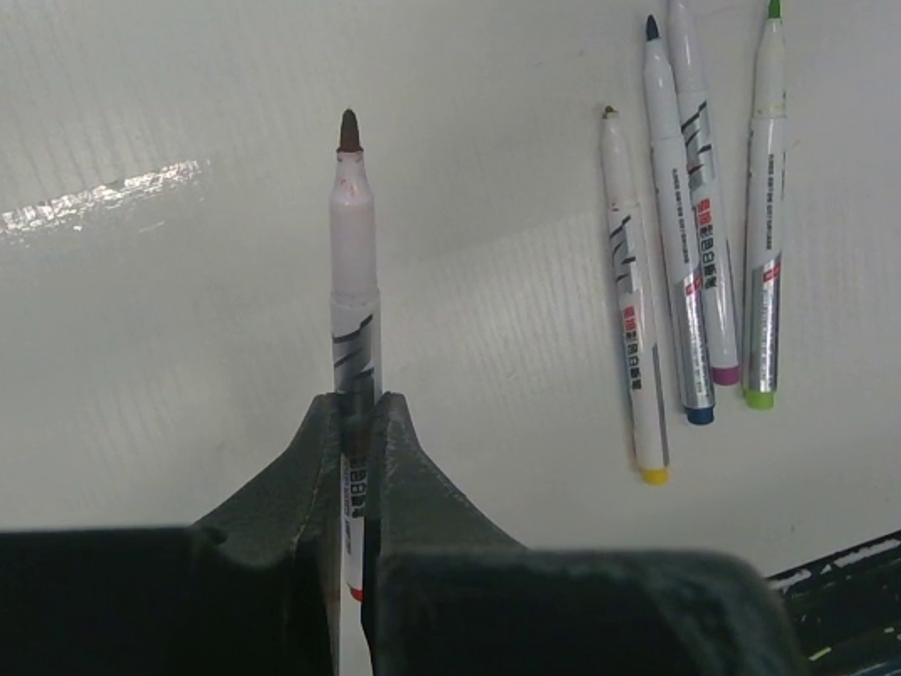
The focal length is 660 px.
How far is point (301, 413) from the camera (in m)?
0.209
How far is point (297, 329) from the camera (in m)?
0.202
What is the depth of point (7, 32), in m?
0.170
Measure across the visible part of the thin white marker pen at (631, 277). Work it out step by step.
Real span ≈ 13.0 cm
Endpoints: (611, 107), (656, 484)
Span in the image = sqrt((656 - 611)^2 + (484 - 107)^2) = 380 px
